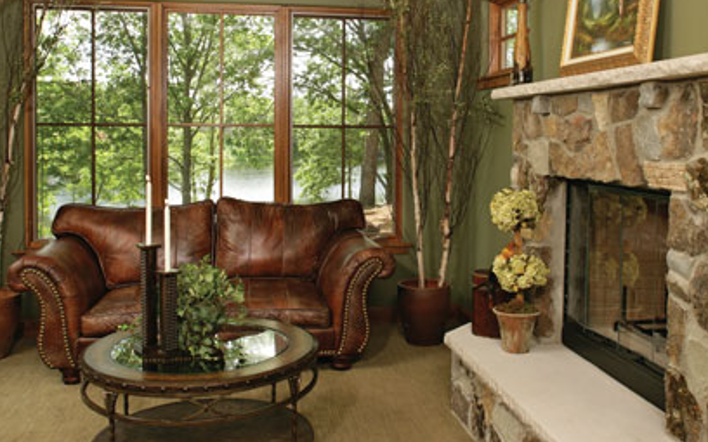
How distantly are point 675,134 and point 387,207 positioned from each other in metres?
3.28

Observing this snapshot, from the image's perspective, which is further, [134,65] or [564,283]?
[134,65]

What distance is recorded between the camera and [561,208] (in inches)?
146

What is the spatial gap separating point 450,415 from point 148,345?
5.04 ft

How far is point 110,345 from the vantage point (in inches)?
126

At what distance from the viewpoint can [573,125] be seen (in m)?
3.30

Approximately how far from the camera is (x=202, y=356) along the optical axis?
9.72 feet

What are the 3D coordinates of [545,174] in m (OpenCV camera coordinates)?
(0.87, -0.21, 3.61)

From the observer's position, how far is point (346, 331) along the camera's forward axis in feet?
14.5

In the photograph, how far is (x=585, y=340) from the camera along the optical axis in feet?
11.5

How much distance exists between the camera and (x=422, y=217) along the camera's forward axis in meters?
5.52

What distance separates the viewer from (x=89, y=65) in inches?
210

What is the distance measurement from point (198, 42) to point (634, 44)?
10.6 ft

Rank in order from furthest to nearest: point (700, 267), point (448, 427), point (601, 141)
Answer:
1. point (448, 427)
2. point (601, 141)
3. point (700, 267)

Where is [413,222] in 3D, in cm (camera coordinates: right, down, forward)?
(43, 1, 572)

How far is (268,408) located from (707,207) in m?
1.67

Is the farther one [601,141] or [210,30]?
[210,30]

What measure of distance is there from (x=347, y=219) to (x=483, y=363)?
74.7 inches

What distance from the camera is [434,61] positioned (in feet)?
17.2

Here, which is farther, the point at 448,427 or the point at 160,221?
the point at 160,221

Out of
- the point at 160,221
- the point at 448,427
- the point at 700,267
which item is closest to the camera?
the point at 700,267

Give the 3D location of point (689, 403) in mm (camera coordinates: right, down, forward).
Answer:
(1069, 580, 2503)

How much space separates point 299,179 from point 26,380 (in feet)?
7.15
